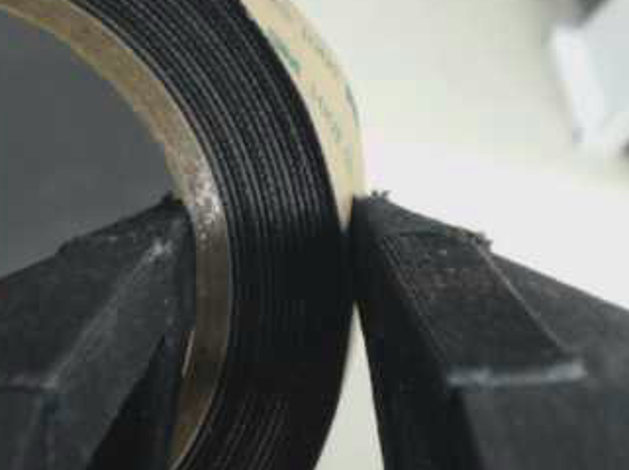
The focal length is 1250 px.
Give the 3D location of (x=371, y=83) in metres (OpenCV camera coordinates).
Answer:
(0.082, -0.218, 1.781)

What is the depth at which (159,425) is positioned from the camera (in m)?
0.13

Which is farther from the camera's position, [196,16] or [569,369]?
[196,16]

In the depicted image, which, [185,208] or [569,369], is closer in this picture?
[569,369]

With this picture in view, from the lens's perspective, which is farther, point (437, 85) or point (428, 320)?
point (437, 85)

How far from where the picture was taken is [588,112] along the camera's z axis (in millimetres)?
1942

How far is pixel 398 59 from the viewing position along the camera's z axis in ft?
6.03

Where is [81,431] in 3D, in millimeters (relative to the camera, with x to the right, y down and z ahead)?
(-17, 15, 93)

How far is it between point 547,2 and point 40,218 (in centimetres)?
169.4

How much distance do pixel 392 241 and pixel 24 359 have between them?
1.98 inches

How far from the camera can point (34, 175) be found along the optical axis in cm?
52.5

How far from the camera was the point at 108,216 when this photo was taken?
0.53m

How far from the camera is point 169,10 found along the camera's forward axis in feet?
0.45

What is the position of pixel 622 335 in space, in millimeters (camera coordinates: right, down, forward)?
(24, 8, 99)

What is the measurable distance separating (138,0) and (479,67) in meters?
1.81

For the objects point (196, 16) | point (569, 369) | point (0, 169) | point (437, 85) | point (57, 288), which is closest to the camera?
point (569, 369)

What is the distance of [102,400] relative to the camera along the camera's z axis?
0.10 metres

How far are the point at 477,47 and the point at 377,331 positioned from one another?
184.7 centimetres

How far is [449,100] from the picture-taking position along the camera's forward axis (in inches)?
72.58

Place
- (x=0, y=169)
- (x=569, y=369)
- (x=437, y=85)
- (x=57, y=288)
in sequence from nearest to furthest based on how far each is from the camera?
(x=569, y=369), (x=57, y=288), (x=0, y=169), (x=437, y=85)

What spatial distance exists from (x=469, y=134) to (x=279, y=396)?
5.589ft

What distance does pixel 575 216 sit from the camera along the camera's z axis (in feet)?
6.04
